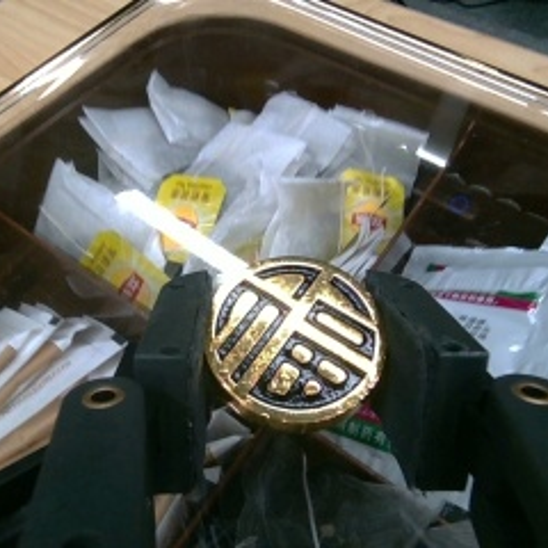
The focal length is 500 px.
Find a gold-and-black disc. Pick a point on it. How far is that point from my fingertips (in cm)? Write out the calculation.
Where the fingertips would meet: at (282, 302), depth ≈ 11.2 cm
Gold-and-black disc: at (295, 350), depth ≈ 8.8 cm
Forward = object depth − fingertip depth = 8.8 − 11.2 = -2.4 cm
Right of the fingertips ≈ 0.0 cm
Down from the fingertips ≈ 0.7 cm
Distance = √(forward² + right² + down²) = √((-2.4)² + 0.0² + 0.7²) = 2.5 cm
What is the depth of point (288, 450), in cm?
12.4
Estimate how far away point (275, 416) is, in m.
0.082
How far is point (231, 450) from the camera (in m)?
0.120
